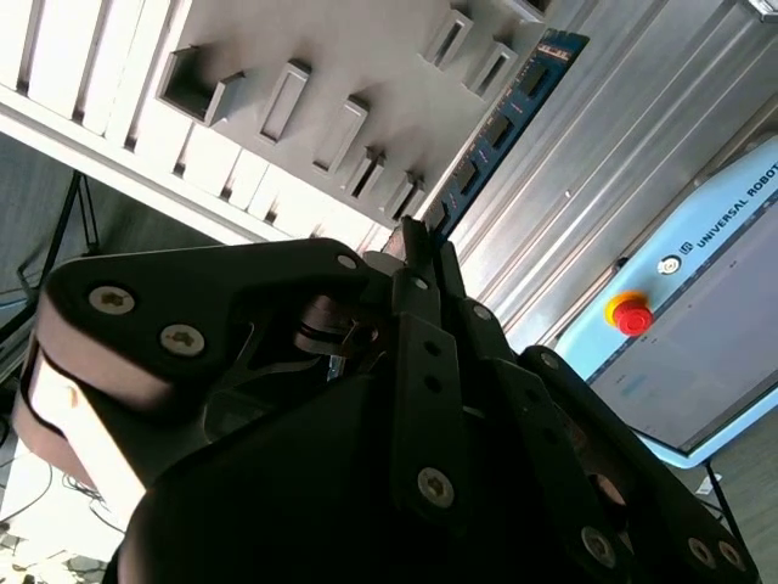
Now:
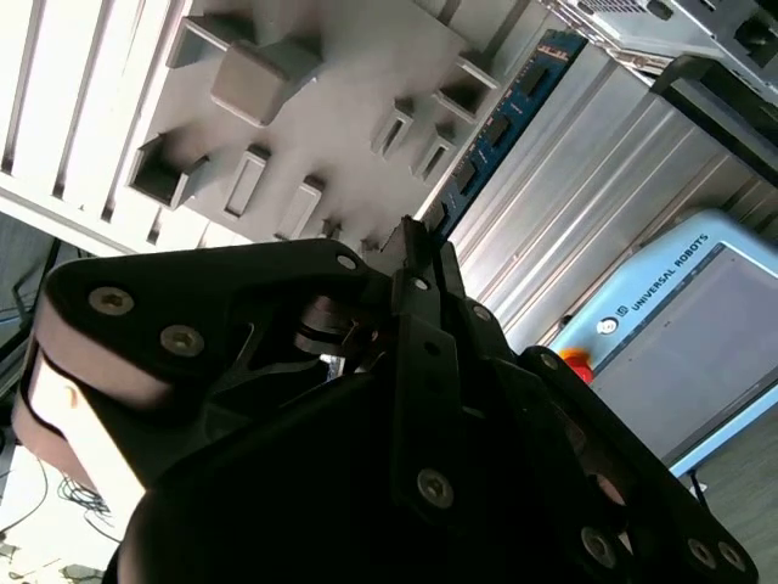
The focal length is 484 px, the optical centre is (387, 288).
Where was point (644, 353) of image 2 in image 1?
[706, 298]
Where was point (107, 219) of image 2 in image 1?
[130, 149]
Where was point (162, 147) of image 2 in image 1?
[194, 62]
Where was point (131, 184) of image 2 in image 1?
[162, 95]
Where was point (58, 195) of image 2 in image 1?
[78, 121]
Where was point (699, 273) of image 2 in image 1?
[772, 205]
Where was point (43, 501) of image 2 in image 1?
[47, 490]
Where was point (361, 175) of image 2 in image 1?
[409, 95]
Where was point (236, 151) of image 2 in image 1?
[275, 66]
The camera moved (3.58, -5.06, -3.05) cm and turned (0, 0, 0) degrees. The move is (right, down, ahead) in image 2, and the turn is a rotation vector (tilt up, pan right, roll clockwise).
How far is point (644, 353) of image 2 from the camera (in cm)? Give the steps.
In image 1: (706, 298)
Lens distortion: small
Corrected for the turn = (706, 298) rotated by (0, 0, 0) degrees = (706, 298)
Shift in x = 706 - 644 = 62 px
Pixels from centre = 706 - 387 = 319 px
Depth = (focal length × move right - pixels from centre × move ahead) / shift = (484 × 3.58 - 319 × (-3.05)) / 62 = (1732.72 - (-972.95)) / 62 = 2705.67 / 62 = 43.6 cm
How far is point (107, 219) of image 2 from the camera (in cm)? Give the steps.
In image 1: (130, 149)
Lens distortion: small
Corrected for the turn = (130, 149) rotated by (0, 0, 0) degrees = (130, 149)
Shift in y = 149 - 219 = -70 px
Pixels from centre = 149 - 288 = -139 px
Depth = (focal length × move down - pixels from centre × move ahead) / shift = (484 × (-5.06) - (-139) × (-3.05)) / (-70) = (-2449.04 - 423.95) / (-70) = -2872.99 / (-70) = 41.0 cm
